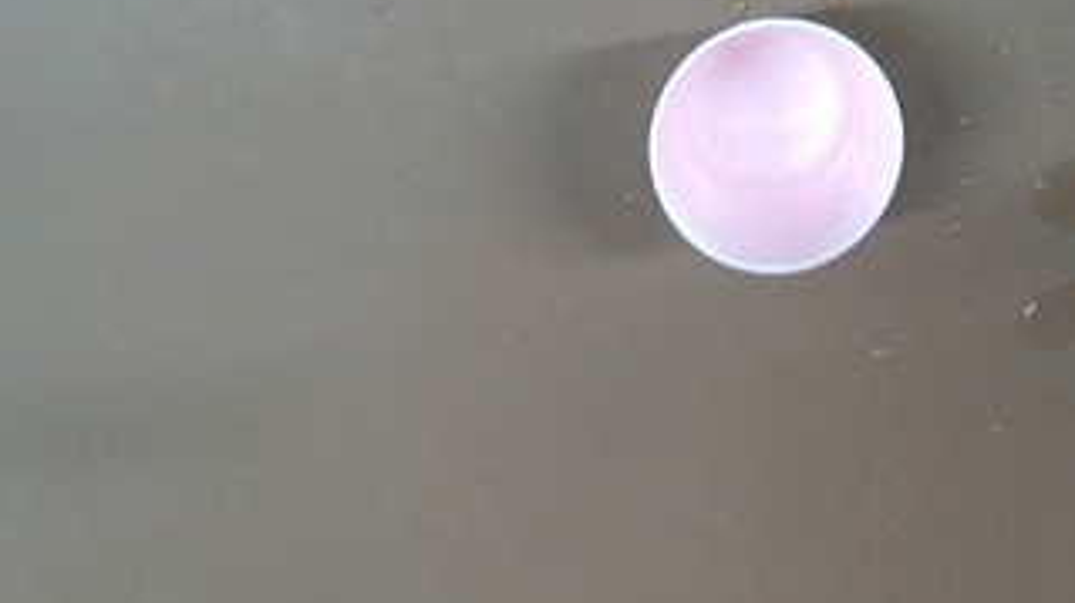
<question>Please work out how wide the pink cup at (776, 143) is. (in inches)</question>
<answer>3.4 in.</answer>
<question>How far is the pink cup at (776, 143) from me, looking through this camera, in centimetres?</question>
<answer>45.3 cm.</answer>
